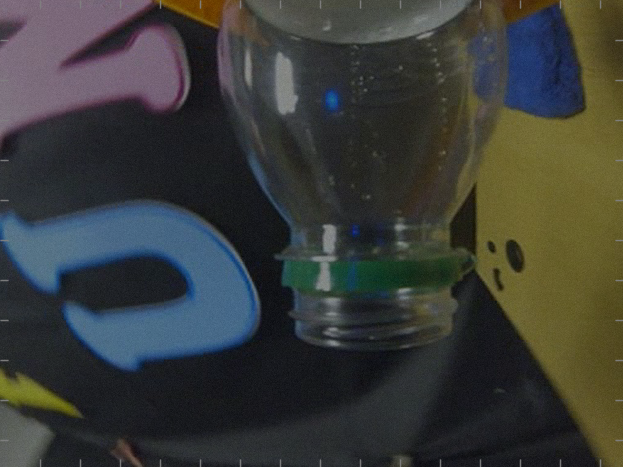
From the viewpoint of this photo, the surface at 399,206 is 7.7 centimeters away.
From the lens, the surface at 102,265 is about 43.0 centimeters away.
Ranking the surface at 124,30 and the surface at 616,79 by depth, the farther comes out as the surface at 124,30.
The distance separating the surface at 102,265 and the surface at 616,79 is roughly 55.4 centimeters.
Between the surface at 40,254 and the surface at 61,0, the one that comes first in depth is the surface at 61,0.
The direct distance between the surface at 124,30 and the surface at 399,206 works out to 44.6 centimeters.
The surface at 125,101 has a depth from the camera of 40.1 centimeters.
